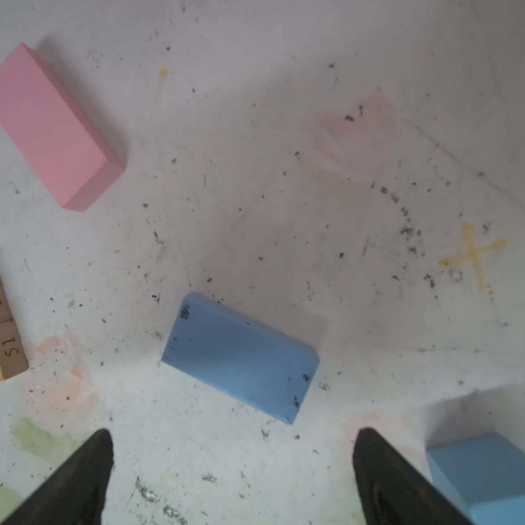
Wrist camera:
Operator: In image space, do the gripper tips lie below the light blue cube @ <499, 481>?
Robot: no
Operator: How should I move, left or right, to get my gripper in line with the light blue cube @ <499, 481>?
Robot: right
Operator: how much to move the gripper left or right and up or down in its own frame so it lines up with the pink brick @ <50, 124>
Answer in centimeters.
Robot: left 7.5, up 8.6
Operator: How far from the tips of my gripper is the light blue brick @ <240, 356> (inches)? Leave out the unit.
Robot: 1.3
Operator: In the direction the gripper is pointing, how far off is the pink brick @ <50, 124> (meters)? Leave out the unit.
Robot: 0.077
